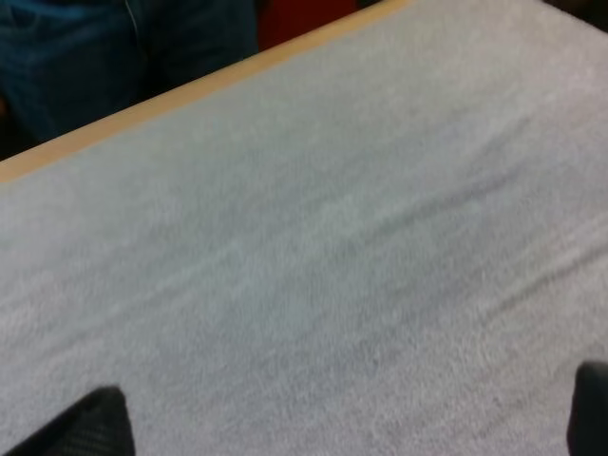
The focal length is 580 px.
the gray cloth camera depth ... 53.5 cm
